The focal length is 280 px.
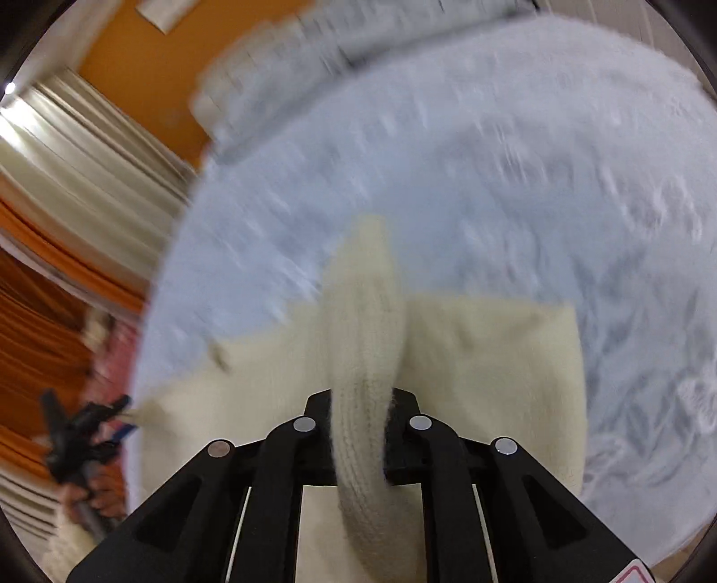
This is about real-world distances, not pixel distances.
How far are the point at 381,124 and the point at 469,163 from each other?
0.210 m

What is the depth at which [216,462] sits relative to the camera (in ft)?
0.197

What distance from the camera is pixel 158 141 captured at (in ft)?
4.958

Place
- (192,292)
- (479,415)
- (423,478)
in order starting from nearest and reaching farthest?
(423,478) → (479,415) → (192,292)

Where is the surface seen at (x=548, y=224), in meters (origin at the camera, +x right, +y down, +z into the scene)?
(0.141, -0.059, 0.167)

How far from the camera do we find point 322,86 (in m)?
0.718

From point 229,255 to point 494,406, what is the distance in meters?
0.445

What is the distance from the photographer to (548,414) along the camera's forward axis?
0.114m

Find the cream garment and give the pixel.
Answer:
(365,359)

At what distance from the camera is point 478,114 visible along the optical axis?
0.265m

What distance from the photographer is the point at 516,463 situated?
58 millimetres

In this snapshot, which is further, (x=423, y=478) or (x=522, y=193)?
(x=522, y=193)

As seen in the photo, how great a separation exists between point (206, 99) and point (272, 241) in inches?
64.24

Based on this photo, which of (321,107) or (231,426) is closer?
(231,426)

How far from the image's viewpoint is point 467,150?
0.246 m

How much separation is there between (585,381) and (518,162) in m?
0.199

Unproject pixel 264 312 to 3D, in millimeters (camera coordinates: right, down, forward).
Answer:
(-107, 11, 299)

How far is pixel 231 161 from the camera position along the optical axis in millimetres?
863
